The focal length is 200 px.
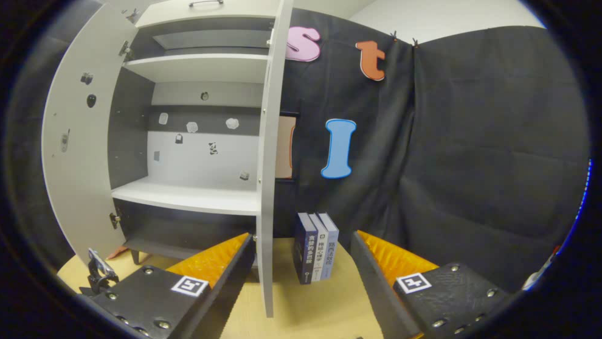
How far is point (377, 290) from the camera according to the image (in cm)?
8.2

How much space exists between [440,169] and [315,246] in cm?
65.0

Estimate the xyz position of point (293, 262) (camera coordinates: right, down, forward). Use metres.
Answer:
(-0.033, 0.472, 0.778)

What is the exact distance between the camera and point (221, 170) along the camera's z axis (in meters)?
0.70

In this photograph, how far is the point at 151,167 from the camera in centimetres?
62.8

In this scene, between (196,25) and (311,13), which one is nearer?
(196,25)

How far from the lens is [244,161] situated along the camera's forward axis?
711 millimetres

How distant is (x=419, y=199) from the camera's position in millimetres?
811

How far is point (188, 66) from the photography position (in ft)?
1.41

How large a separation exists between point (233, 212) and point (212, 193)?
0.17 metres

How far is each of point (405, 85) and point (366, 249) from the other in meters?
1.01

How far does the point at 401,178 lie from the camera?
92.6 cm

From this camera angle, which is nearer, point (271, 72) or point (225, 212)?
point (271, 72)

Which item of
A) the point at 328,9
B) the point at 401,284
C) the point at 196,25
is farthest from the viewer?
the point at 328,9

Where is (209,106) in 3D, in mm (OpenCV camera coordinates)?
(-343, -262, 632)

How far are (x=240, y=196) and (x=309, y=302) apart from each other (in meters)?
0.49

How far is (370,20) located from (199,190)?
196.6 cm

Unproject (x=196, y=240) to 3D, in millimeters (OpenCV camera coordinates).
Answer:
(-380, 302, 601)

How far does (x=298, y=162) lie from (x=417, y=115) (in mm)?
662

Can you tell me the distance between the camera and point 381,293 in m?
0.08

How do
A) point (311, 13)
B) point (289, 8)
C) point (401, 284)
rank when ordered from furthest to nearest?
point (311, 13) → point (289, 8) → point (401, 284)

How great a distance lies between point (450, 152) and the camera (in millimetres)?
663
